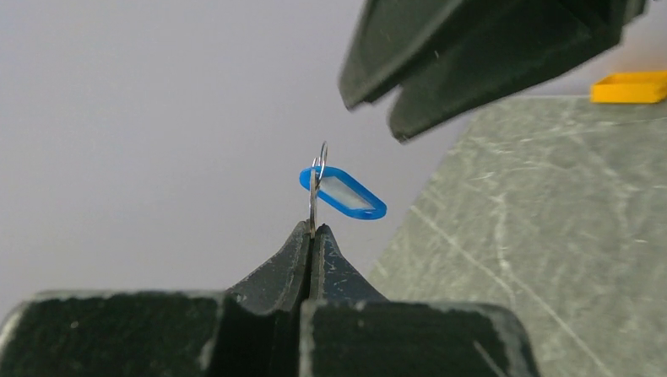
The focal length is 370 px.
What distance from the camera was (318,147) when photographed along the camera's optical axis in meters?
0.71

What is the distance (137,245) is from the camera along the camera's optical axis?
1.974 ft

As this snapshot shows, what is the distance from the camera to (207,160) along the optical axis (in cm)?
62.2

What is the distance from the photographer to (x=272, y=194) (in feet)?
2.27

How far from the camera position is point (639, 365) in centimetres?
43.3

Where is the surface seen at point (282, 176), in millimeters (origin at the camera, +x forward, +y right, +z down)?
(693, -97, -22)

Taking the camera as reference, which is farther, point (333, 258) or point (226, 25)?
point (226, 25)

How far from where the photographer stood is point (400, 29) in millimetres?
111

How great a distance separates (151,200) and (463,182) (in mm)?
610

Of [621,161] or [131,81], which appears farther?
[621,161]

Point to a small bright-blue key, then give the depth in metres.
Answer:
(344,194), 0.151 metres

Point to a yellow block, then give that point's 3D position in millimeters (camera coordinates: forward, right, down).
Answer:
[636, 85], at (601, 503, -171)

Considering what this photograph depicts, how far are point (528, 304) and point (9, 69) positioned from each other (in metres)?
0.81

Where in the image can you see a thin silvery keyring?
[322,158]

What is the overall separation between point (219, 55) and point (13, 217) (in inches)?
15.16

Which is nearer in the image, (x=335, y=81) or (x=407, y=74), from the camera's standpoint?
(x=407, y=74)

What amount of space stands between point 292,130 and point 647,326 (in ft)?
1.93

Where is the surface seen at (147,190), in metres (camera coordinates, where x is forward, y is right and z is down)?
(0.590, -0.304, 0.003)

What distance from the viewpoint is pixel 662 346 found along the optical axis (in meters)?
0.43

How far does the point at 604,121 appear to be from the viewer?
25.24 inches
